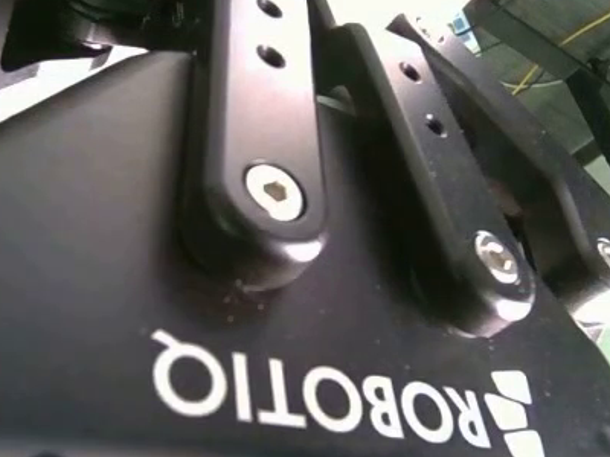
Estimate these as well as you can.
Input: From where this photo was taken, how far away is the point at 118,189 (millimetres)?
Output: Estimated at 74 mm.
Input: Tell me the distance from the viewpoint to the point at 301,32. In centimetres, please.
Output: That's 10.7 cm.
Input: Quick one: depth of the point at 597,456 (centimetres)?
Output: Maybe 8.9 cm.
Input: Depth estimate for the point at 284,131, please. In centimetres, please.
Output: Close to 8.6 cm.
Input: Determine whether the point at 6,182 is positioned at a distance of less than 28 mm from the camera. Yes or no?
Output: No.
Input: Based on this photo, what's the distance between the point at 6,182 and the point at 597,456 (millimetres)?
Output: It's about 87 mm.
